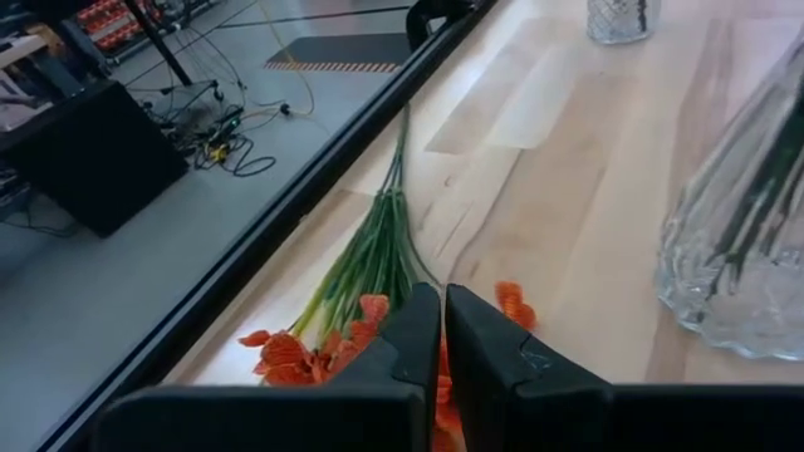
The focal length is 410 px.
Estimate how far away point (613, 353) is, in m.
0.172
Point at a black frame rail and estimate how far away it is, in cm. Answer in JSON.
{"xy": [148, 362], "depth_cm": 22.9}
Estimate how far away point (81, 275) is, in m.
1.943
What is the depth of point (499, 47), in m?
0.396
